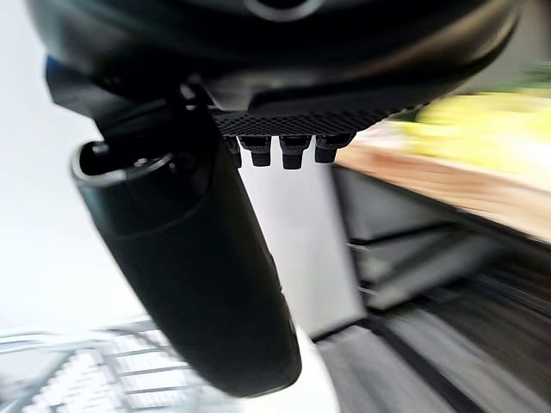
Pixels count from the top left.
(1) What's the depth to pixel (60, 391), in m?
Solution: 0.38 meters.
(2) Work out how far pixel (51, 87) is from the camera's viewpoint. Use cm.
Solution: 5 centimeters.
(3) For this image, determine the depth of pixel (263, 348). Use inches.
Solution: 3 inches.
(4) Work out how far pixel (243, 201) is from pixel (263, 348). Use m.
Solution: 0.05 meters.
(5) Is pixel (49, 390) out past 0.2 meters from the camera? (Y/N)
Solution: Y.
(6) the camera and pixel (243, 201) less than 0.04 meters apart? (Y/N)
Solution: N.
